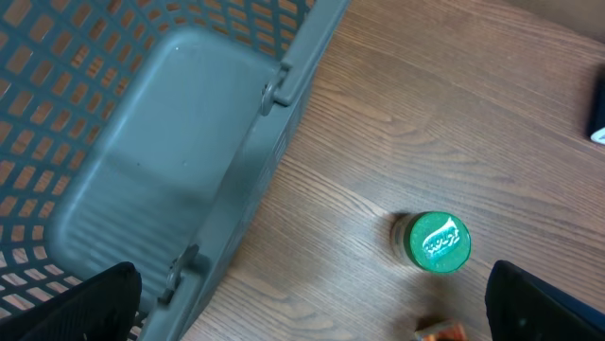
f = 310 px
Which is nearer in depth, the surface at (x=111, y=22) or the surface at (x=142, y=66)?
surface at (x=111, y=22)
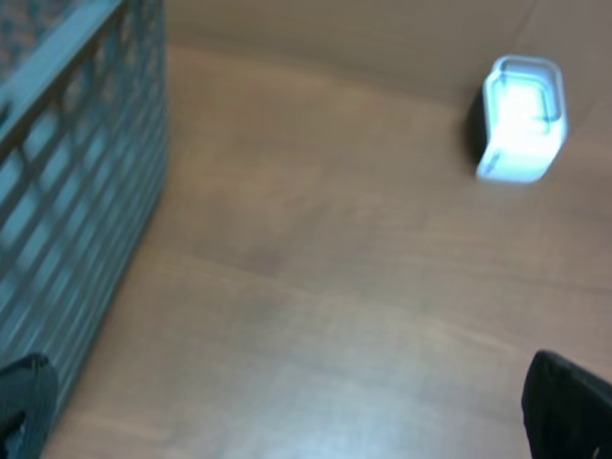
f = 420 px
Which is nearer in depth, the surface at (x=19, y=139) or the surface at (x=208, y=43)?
surface at (x=19, y=139)
